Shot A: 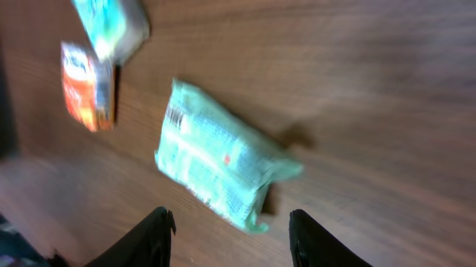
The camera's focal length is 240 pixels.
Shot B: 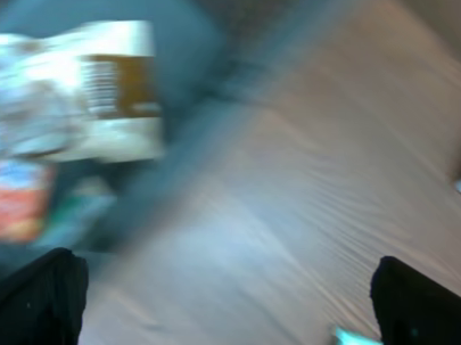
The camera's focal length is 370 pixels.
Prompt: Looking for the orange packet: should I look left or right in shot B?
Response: left

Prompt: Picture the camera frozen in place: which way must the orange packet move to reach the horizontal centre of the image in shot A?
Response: right

